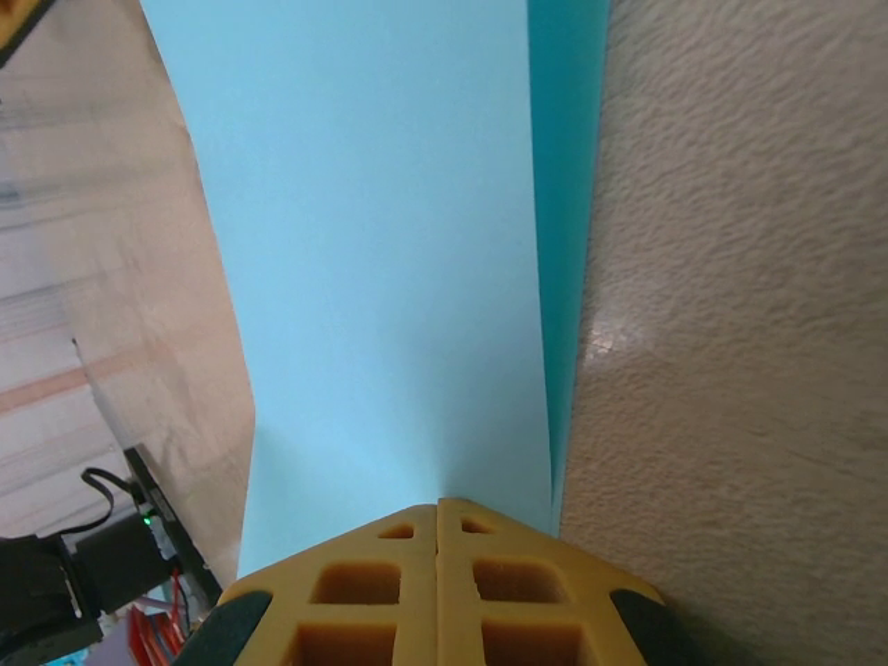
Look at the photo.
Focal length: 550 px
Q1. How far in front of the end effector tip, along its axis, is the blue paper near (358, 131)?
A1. 0.7 centimeters.

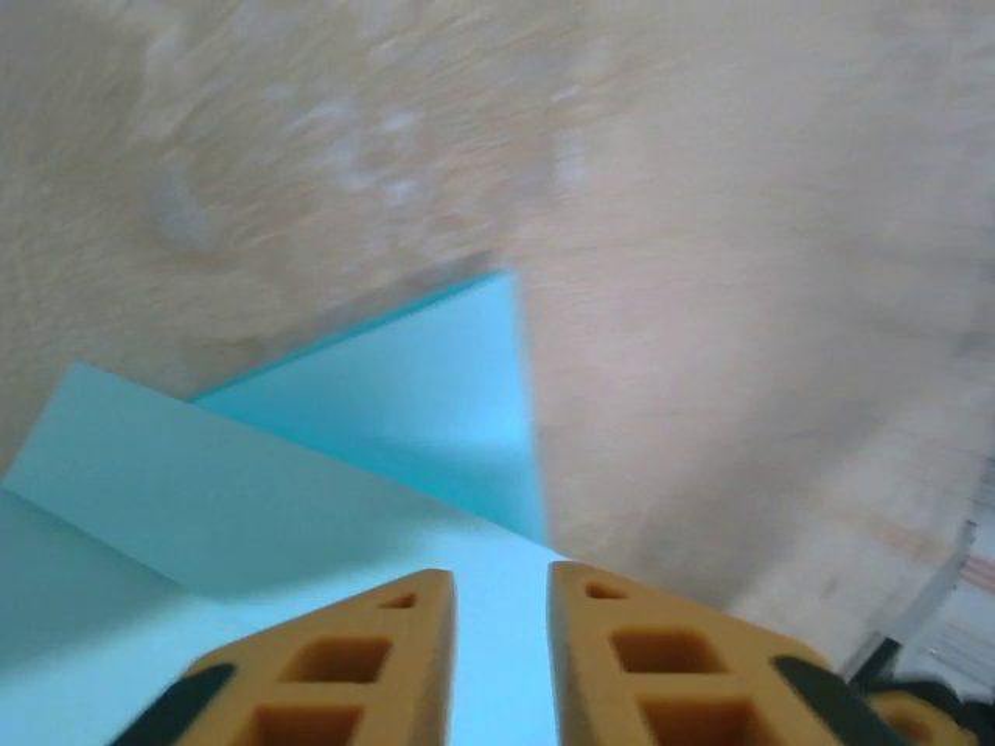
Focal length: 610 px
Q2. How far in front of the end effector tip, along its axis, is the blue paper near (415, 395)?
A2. 2.5 centimeters.

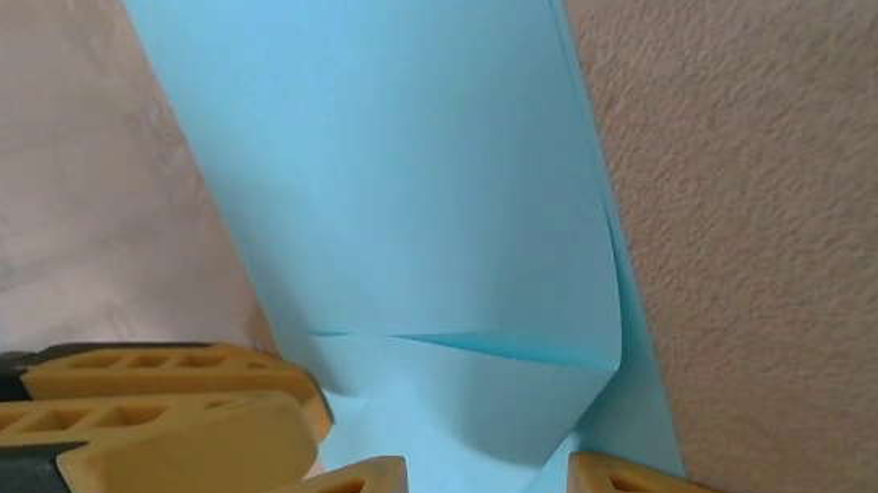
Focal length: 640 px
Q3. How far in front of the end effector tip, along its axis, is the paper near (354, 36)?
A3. 2.4 centimeters.

